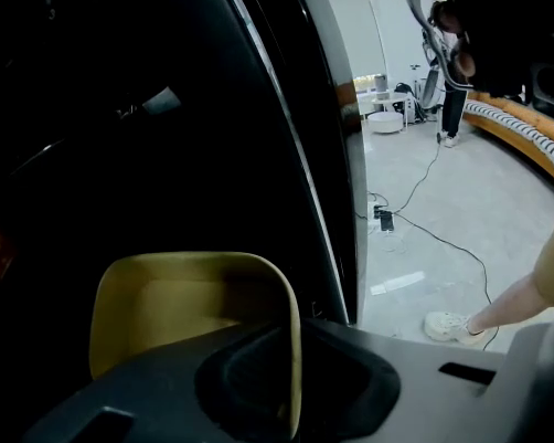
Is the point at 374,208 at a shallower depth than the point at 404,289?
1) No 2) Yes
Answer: 1)
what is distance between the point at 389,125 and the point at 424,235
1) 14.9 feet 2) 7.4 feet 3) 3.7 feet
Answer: 2)
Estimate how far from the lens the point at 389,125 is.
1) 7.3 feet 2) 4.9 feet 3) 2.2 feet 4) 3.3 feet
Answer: 1)
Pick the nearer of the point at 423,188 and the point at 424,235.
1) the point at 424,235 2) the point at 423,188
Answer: 1)
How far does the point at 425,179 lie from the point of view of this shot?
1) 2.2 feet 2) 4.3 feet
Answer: 2)
